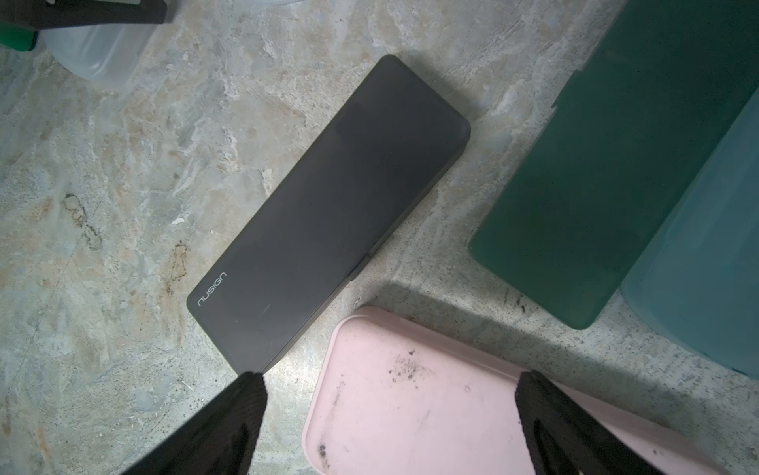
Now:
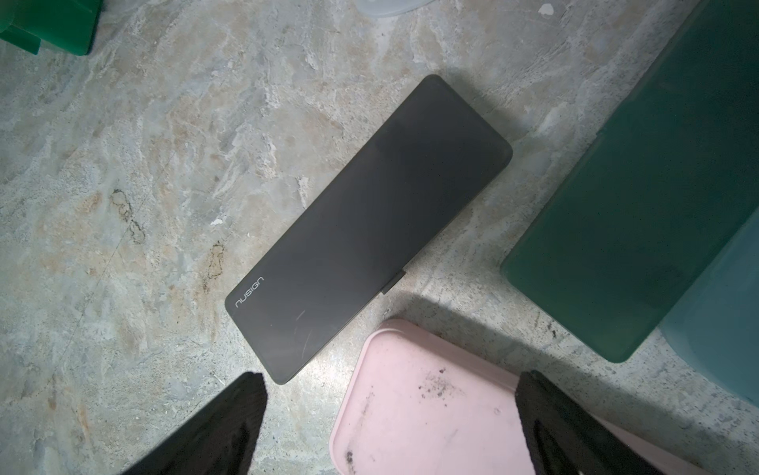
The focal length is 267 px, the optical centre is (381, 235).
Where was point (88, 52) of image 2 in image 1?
[31, 49]
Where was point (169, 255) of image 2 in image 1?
[129, 259]
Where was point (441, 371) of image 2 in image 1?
[411, 353]
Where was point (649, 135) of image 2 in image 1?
[600, 104]
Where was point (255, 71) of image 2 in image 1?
[212, 62]
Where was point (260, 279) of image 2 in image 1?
[222, 275]
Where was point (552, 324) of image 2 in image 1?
[520, 299]
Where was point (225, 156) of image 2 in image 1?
[184, 151]
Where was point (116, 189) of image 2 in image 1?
[69, 193]
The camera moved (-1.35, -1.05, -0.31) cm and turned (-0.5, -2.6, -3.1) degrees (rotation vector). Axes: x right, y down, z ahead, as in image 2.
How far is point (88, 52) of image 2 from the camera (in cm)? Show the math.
In image 1: (31, 49)
Lens distortion: small, but non-square pixels can throw off triangulation
Depth by eye ≈ 25.2 cm
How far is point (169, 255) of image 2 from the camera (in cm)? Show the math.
In image 1: (129, 259)
Lens distortion: small
Corrected for the turn = (129, 259) rotated by (0.5, 2.6, 3.1) degrees = (150, 243)
Parallax in x = 150 − 169 = -19 px
Pixels from centre = 150 − 381 = -231 px
Depth = (focal length × move right − pixels from centre × move ahead) ÷ parallax = (267 × (-1.35) − (-231) × (-0.31)) ÷ (-19) = (-360.45 − 71.61) ÷ (-19) = -432.06 ÷ (-19) = 22.7 cm
